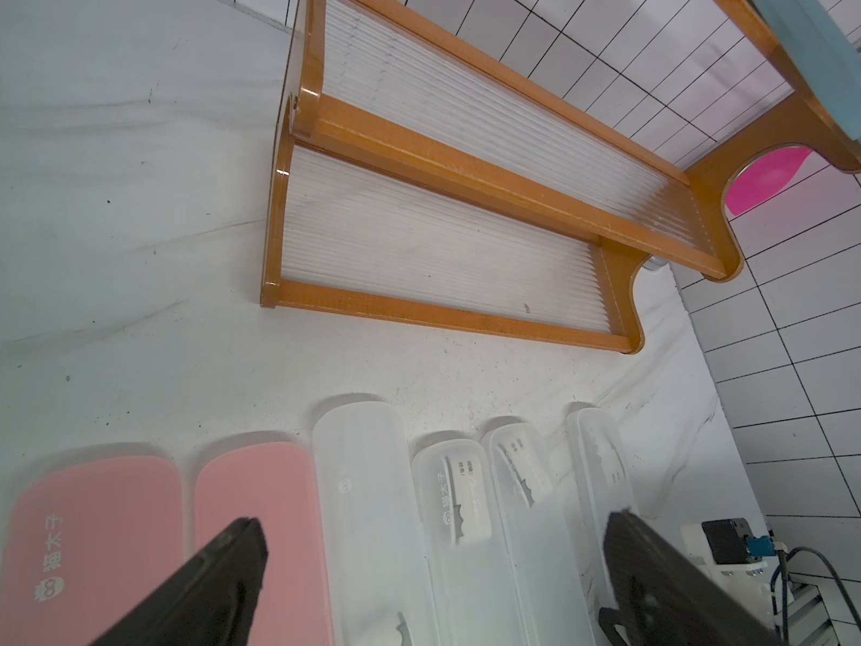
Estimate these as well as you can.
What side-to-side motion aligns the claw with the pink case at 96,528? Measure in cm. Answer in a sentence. The lateral shift required before the jaws line up with the pink case at 96,528 is 18.3 cm left.
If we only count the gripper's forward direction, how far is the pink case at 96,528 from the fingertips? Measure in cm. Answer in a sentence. The approach-axis offset between the TCP and the pink case at 96,528 is 7.0 cm.
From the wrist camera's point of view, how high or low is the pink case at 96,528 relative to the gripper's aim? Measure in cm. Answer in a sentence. In end-effector coordinates, the vertical delta from the gripper's pointing axis to the pink case at 96,528 is 9.9 cm down.
